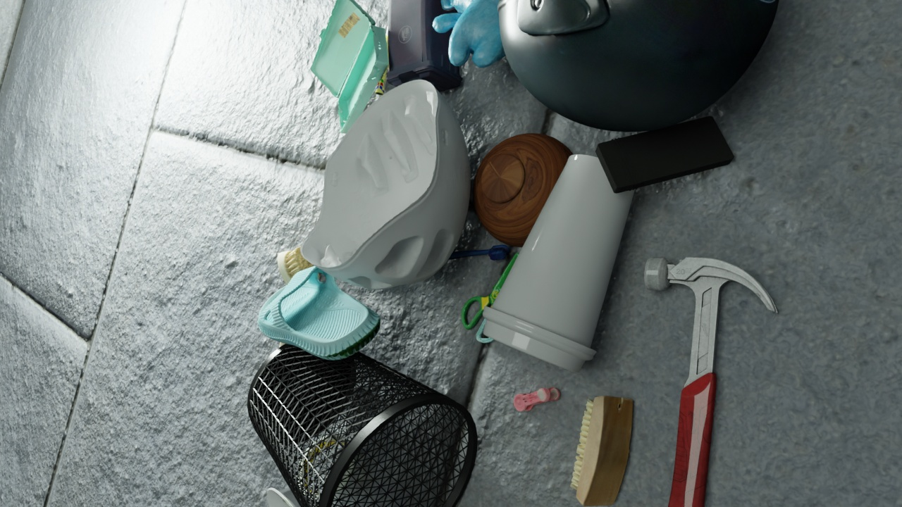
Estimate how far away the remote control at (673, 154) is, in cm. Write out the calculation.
Edge pixels: (603, 169), (725, 138)
True span across the view ≈ 13.3 cm
Span in the image = √((725 − 603)² + (169 − 138)²) = 126 px
Focal length ≈ 650 px
Distance from the camera = focal length × true span ÷ span in the image = 650 × 13.3 ÷ 126 = 68.6 cm
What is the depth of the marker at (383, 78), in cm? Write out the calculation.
Edge pixels: (388, 32), (377, 95)
True span across the view ≈ 10.0 cm
Span in the image = √((388 − 377)² + (95 − 32)²) = 64 px
Distance from the camera = focal length × true span ÷ span in the image = 650 × 10.0 ÷ 64 = 101.6 cm
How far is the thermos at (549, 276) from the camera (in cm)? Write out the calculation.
Edge pixels: (596, 156), (494, 340)
True span across the view ≈ 23.4 cm
Span in the image = √((596 − 494)² + (340 − 156)²) = 210 px
Distance from the camera = focal length × true span ÷ span in the image = 650 × 23.4 ÷ 210 = 72.4 cm
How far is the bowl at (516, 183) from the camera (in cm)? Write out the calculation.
Edge pixels: (548, 135), (494, 237)
True span across the view ≈ 14.3 cm
Span in the image = √((548 − 494)² + (237 − 135)²) = 115 px
Distance from the camera = focal length × true span ÷ span in the image = 650 × 14.3 ÷ 115 = 80.8 cm
